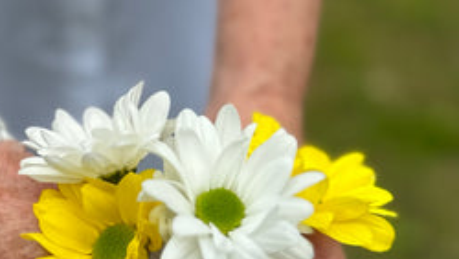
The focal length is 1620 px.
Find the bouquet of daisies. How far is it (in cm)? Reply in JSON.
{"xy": [182, 204], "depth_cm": 60.2}
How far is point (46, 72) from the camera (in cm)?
99.8
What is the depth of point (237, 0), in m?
0.786
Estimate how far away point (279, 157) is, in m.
0.609
